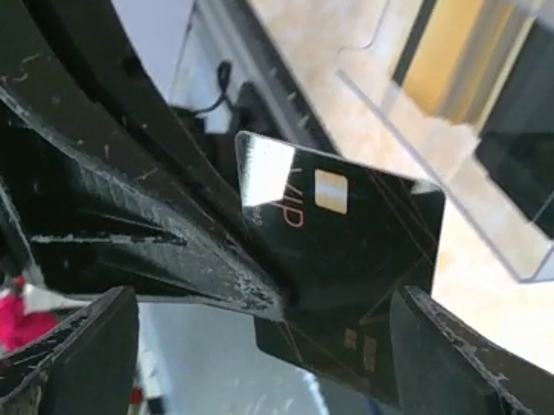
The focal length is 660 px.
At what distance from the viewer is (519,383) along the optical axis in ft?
0.296

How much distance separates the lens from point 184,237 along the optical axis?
0.189 metres

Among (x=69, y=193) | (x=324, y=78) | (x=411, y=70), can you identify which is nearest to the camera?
(x=69, y=193)

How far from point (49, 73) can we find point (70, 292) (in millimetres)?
73

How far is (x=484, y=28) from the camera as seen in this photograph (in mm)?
346

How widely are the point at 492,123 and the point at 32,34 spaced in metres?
0.238

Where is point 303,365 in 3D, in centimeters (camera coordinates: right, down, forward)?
(0.8, 4.9, 20.4)

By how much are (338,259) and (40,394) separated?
0.334ft

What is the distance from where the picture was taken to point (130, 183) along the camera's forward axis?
0.585ft

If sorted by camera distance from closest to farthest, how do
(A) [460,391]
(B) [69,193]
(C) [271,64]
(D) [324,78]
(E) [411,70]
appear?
1. (A) [460,391]
2. (B) [69,193]
3. (E) [411,70]
4. (D) [324,78]
5. (C) [271,64]

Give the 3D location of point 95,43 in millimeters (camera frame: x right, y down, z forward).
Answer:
(-51, -46, 185)

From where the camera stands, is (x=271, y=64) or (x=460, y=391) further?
(x=271, y=64)

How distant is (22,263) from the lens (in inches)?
8.20

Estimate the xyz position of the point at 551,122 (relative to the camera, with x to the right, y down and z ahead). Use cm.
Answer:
(12.7, -3.9, 30.2)

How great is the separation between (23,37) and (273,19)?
0.485 meters

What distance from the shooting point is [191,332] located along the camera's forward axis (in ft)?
2.727

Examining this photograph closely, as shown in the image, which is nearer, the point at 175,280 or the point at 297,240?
the point at 297,240

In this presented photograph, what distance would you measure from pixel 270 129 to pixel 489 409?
0.544 meters

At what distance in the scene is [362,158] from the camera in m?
0.495

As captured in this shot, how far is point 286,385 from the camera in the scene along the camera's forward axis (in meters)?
0.591

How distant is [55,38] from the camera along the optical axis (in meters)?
0.181

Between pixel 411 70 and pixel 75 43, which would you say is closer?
pixel 75 43

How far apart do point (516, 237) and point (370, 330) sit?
0.663ft
